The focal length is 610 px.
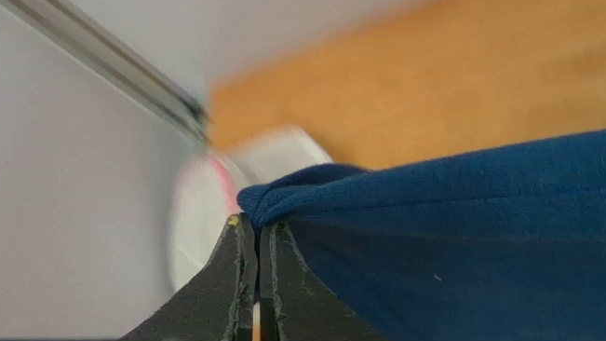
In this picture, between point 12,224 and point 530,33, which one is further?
point 530,33

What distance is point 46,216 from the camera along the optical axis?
51.0 cm

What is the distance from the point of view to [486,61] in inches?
20.90

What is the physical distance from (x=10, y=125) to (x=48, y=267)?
0.417 ft

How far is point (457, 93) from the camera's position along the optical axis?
533 millimetres

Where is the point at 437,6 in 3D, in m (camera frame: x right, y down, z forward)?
(0.126, -0.155, 0.579)

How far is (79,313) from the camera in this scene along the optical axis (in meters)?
0.511

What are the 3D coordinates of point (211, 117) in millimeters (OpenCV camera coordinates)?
(-103, -59, 668)

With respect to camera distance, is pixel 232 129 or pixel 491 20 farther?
pixel 232 129

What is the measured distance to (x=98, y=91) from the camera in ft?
2.012

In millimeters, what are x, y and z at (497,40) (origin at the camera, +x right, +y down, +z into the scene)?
(167, -113, 533)

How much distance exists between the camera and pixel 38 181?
0.515m

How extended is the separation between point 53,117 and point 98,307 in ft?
0.591

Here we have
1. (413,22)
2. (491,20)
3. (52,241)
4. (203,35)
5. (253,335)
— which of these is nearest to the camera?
(253,335)

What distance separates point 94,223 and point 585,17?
46.2 centimetres

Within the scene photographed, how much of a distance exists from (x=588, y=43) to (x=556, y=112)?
0.064m

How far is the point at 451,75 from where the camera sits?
1.777 feet

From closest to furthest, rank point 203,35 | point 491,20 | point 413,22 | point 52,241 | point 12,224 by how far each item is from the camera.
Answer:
point 12,224 → point 52,241 → point 491,20 → point 413,22 → point 203,35

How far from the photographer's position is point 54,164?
0.536m

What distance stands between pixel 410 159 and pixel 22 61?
359mm

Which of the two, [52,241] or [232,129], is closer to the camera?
[52,241]

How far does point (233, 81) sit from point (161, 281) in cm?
23.1

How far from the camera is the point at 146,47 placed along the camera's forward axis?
0.638m
